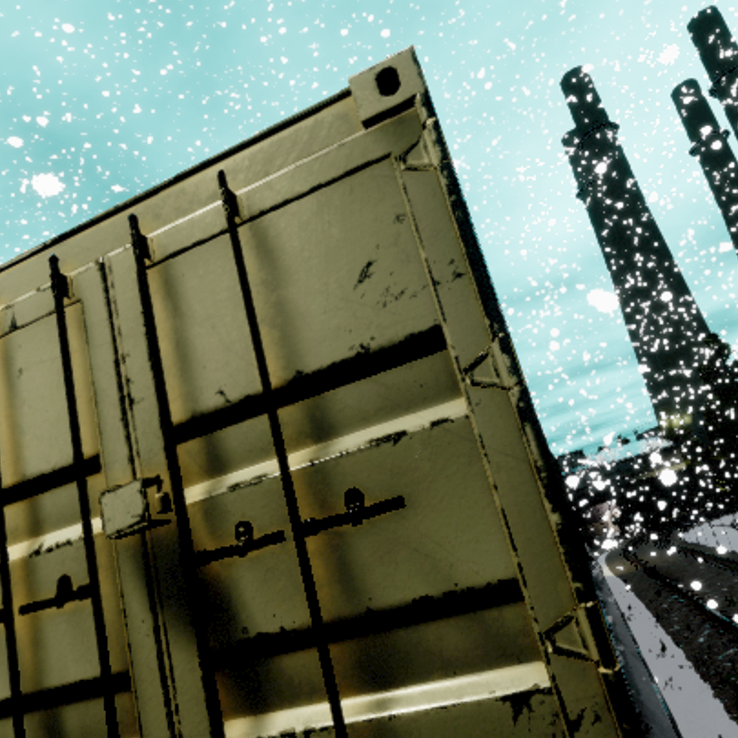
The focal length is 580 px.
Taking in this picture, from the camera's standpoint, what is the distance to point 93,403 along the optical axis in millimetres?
2026

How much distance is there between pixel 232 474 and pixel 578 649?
110 centimetres

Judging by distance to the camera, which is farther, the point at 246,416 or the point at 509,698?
the point at 246,416

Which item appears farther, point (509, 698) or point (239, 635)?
point (239, 635)

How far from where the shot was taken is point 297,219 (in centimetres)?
193

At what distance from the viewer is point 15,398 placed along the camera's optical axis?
2.17 m

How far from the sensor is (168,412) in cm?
186

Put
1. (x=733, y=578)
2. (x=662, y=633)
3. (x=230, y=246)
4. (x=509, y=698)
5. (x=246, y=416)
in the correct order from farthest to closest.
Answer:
1. (x=733, y=578)
2. (x=662, y=633)
3. (x=230, y=246)
4. (x=246, y=416)
5. (x=509, y=698)

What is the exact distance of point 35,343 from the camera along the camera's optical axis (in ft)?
7.21

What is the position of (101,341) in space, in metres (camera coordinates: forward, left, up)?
(2.08, 0.95, 0.09)

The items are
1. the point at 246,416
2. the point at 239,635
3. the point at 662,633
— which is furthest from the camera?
the point at 662,633

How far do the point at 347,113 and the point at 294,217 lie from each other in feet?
1.23

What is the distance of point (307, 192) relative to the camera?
1.93 meters

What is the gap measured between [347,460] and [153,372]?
2.37 feet

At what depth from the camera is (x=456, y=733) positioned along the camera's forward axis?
141 centimetres

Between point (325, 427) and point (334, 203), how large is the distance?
71cm

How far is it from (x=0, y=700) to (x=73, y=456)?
870 mm

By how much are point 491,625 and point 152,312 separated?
4.74ft

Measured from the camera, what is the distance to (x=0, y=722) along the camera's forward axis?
190cm

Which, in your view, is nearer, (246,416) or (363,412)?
(363,412)

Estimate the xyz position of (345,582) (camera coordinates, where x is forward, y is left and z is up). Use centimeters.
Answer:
(159, 7, -60)

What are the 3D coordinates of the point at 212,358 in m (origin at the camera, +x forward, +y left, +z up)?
(1.92, 0.51, 0.03)

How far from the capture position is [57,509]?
2.03m
